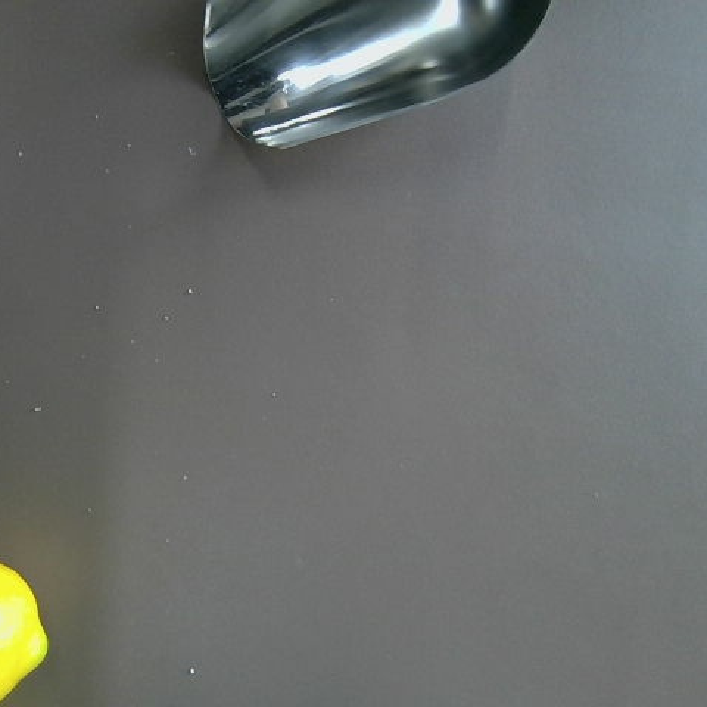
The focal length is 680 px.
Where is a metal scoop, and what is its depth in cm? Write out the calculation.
Pixel: (299, 69)
Edges: (208, 73), (489, 73)
Size in the image = 489 - 208 = 281 px
True size ≈ 12.0 cm
Distance from the camera = focal length × true size / size in the image = 680 × 12.0 / 281 = 29.0 cm
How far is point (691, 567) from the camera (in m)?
0.343
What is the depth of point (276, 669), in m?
0.334
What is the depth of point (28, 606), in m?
0.291
